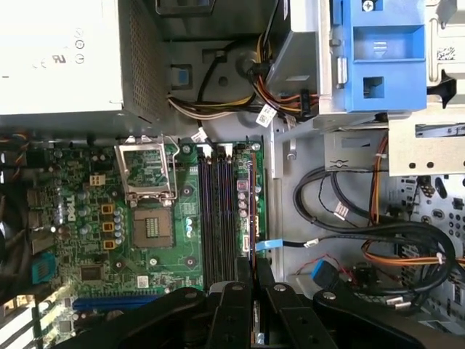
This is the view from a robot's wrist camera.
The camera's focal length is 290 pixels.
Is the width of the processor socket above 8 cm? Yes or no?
no
